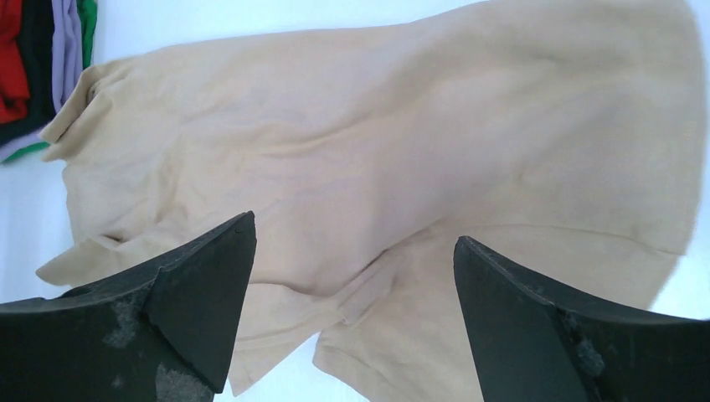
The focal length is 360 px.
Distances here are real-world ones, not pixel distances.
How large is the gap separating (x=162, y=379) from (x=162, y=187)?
1.229 ft

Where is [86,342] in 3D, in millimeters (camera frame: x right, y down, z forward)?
(-45, 23, 59)

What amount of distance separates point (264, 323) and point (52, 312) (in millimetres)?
288

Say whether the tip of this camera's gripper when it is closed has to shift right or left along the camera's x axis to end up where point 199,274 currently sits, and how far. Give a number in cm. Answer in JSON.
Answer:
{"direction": "left", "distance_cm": 4.1}

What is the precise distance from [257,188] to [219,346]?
9.60 inches

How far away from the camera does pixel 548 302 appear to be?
0.080 m

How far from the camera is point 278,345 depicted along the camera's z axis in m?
0.314

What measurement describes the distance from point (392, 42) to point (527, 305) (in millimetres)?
274

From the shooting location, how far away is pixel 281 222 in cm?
32.8

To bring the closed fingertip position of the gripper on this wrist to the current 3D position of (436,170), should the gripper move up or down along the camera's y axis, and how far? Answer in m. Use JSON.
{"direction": "up", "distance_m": 0.041}

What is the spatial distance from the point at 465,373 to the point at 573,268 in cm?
10.1

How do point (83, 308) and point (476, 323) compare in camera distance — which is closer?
point (83, 308)

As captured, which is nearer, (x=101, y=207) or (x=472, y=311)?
(x=472, y=311)

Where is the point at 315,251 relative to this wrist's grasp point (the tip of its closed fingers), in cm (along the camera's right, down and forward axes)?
(-3.3, 2.5, 15.9)

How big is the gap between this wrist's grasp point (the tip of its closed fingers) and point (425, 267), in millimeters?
134

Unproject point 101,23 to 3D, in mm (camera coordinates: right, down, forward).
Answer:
(-367, -256, 514)

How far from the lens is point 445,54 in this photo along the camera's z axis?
0.286 metres

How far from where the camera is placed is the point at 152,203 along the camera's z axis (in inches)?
16.17

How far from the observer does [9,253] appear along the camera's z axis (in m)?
0.538

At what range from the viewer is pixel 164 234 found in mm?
394

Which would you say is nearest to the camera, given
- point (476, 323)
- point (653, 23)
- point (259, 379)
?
point (476, 323)

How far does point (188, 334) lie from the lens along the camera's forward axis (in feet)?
0.311

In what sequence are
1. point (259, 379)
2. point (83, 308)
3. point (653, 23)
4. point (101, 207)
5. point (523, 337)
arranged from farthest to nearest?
point (101, 207), point (259, 379), point (653, 23), point (523, 337), point (83, 308)

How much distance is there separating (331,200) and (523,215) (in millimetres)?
150

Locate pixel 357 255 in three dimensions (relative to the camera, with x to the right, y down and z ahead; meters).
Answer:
(0.000, 0.042, 0.292)

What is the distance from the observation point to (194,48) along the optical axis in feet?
1.363
